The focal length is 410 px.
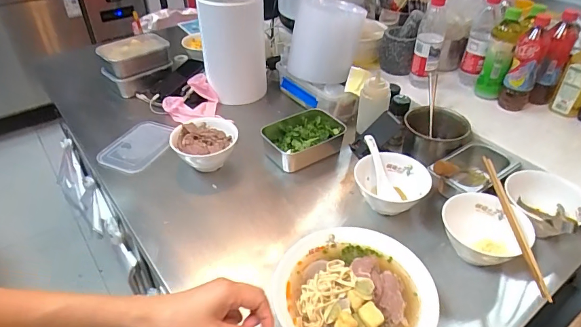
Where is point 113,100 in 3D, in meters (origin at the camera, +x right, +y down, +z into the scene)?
(-0.521, -0.185, 1.202)

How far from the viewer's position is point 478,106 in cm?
105.4

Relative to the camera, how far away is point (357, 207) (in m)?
0.868

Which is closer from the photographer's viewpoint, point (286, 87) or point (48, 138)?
point (286, 87)

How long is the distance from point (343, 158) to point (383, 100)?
163 mm

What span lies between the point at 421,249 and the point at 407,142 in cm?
29.0

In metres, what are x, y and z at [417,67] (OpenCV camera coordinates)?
(0.344, -0.261, 1.107)

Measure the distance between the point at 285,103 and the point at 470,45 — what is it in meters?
0.531

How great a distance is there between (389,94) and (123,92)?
2.444 feet

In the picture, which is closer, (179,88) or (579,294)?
(579,294)

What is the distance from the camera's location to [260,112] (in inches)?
43.87

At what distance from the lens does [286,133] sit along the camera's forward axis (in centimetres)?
96.9

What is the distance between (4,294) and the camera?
1.194 feet

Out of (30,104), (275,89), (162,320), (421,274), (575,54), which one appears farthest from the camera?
(30,104)

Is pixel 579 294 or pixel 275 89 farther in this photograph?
pixel 275 89

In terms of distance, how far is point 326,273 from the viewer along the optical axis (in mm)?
605

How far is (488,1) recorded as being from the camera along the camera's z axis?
1061 millimetres

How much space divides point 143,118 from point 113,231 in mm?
326

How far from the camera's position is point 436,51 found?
105.9cm

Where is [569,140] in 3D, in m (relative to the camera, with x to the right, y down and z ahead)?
(0.662, -0.054, 0.969)

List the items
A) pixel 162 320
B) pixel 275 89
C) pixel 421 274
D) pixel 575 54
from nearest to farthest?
pixel 162 320 < pixel 421 274 < pixel 575 54 < pixel 275 89

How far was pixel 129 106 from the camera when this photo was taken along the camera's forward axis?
1179 millimetres

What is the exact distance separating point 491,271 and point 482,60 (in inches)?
24.06
